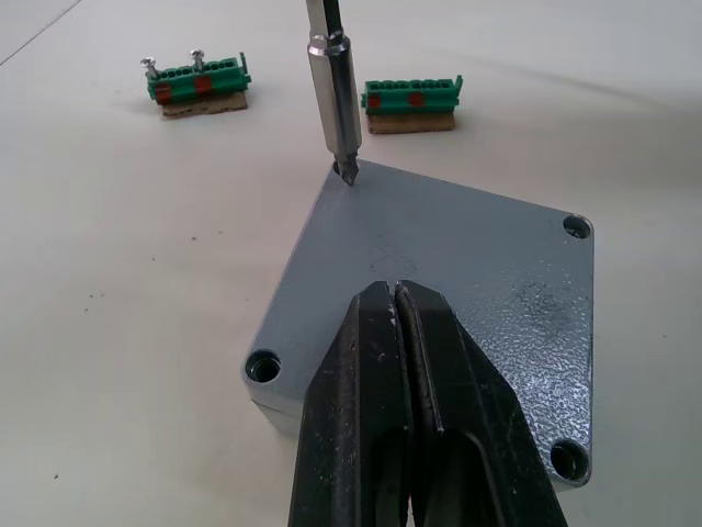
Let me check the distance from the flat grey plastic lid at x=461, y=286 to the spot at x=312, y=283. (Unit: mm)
38 millimeters

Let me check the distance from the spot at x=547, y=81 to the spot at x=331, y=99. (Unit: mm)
197 millimeters

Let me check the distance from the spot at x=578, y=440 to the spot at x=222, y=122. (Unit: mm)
204 millimeters

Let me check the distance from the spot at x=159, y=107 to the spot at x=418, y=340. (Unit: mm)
212 millimeters

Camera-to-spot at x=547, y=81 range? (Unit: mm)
247 millimeters

